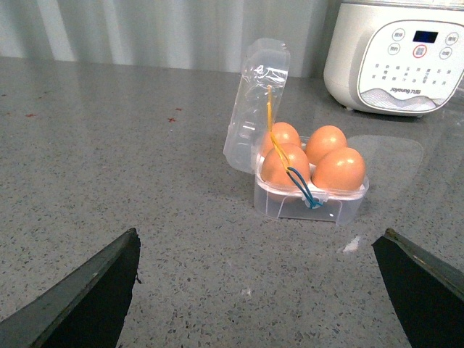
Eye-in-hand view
Determine if the box at (290, 204) is positioned left of the end effector. (Y/N) N
How far is the box at (290, 204) beyond where the jaws currently end, along the gripper axis? Close to 125 mm.
